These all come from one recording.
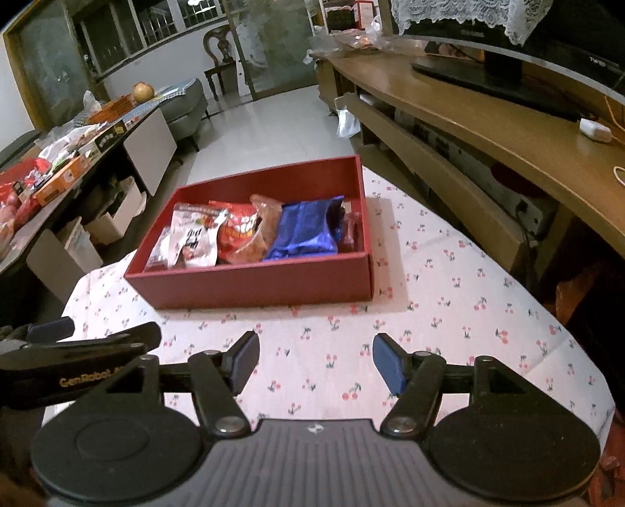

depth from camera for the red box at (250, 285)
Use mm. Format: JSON {"value_mm": 288}
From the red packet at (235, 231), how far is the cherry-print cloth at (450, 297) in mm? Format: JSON {"value_mm": 261}
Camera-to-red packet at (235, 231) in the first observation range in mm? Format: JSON {"value_mm": 348}
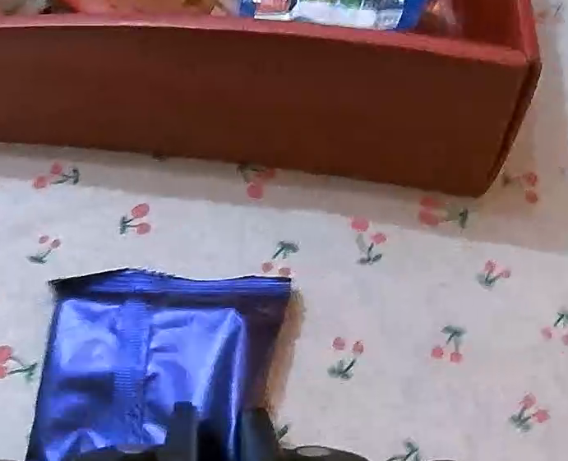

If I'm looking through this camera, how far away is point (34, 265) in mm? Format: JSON {"value_mm": 207}
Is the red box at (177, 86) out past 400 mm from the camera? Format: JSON {"value": false}
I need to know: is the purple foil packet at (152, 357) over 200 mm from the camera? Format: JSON {"value": false}
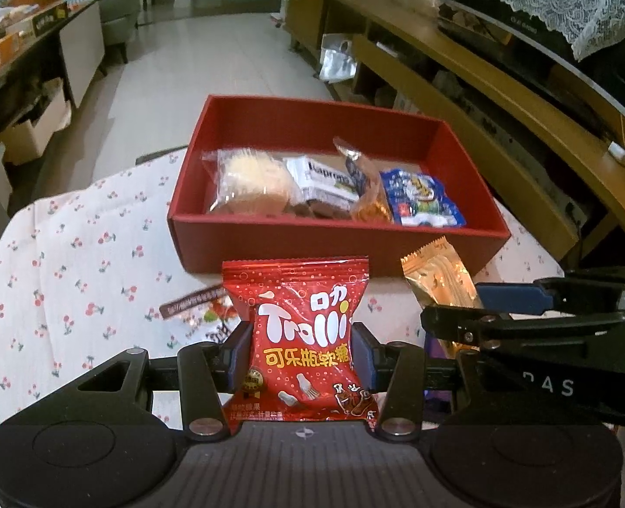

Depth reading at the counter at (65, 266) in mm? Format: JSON {"value_mm": 240}
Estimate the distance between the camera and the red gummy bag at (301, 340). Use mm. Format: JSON {"value_mm": 144}
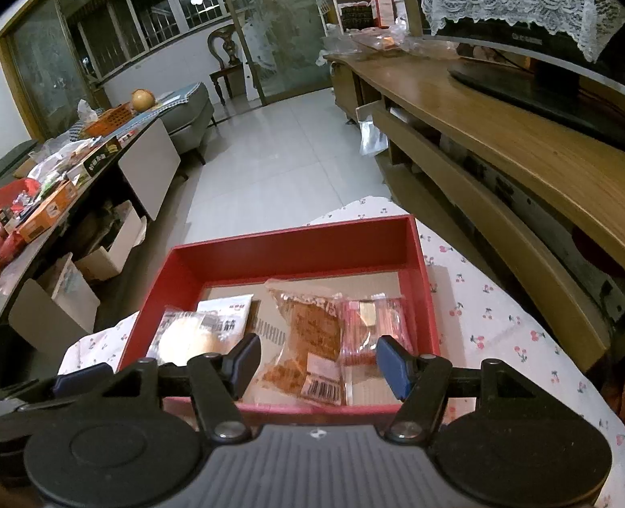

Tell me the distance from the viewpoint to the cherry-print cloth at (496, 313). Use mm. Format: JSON {"value_mm": 260}
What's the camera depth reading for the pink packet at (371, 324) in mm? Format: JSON {"value_mm": 255}
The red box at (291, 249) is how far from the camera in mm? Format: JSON {"value_mm": 329}
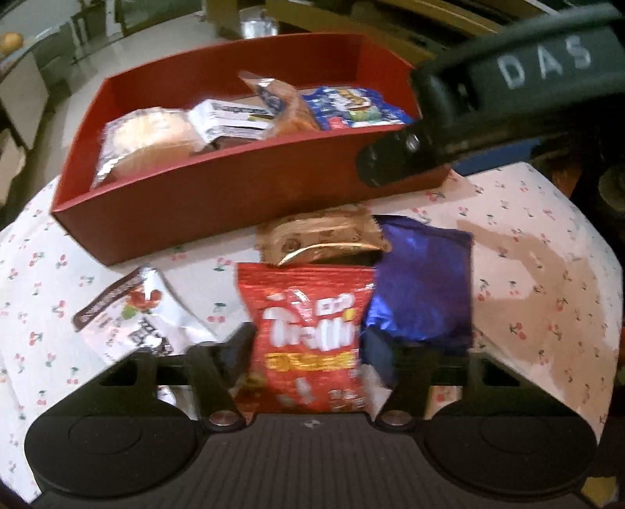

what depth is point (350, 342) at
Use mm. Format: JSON {"value_mm": 144}
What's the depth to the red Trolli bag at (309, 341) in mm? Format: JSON {"value_mm": 143}
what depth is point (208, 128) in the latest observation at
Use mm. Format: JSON {"value_mm": 184}
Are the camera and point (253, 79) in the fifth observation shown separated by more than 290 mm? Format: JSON {"value": false}
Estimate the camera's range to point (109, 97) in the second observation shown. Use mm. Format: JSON {"value_mm": 199}
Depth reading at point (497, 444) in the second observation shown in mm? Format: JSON {"value_mm": 172}
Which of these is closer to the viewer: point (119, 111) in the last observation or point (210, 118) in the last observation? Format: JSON {"value": "point (210, 118) in the last observation"}
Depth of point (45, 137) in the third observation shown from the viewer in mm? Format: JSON {"value_mm": 548}
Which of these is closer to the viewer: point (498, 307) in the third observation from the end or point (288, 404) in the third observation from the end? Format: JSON {"value": "point (288, 404) in the third observation from the end"}
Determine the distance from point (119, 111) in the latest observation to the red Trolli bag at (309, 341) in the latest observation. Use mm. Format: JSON {"value_mm": 285}
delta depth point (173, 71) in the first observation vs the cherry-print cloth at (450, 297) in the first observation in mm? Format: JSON {"value_mm": 2421}
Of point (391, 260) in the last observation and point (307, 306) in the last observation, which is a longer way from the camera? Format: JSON {"value": "point (391, 260) in the last observation"}
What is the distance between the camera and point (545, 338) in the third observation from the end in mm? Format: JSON {"value_mm": 94}
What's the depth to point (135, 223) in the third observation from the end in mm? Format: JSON {"value_mm": 286}
